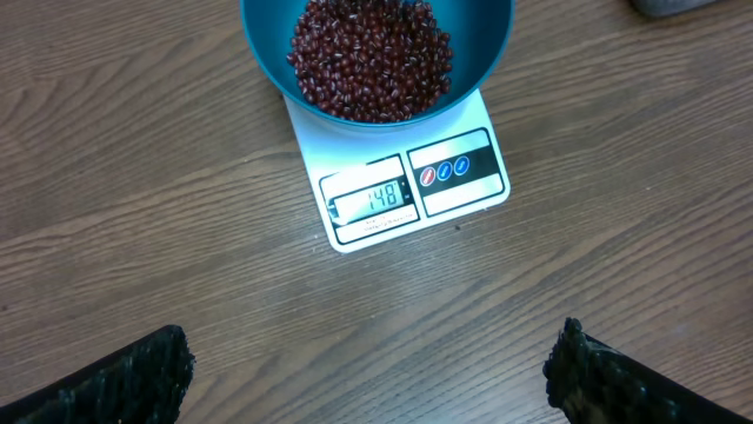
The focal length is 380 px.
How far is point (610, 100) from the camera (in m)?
0.333
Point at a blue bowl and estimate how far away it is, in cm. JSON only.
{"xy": [477, 19], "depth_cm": 27.3}
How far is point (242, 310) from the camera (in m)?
0.310
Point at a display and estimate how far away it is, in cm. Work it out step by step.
Position in the image: (378, 199)
Edge pixels: (337, 212), (400, 192)
Size in pixels = sqrt((400 - 337)**2 + (212 - 192)**2) = 66 px
Real size ~ 5.2 cm
Distance from the camera = focal length * real size / size in pixels = 380 * 5.2 / 66 = 29.9 cm
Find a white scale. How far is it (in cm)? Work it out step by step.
Position in the image: (401, 178)
Edge pixels: (310, 177), (490, 122)
Size in pixels = sqrt((490 - 310)**2 + (177 - 122)**2) = 188 px
Real size ~ 15.0 cm
Distance from the camera = focal length * real size / size in pixels = 380 * 15.0 / 188 = 30.3 cm
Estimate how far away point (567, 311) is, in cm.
31.5
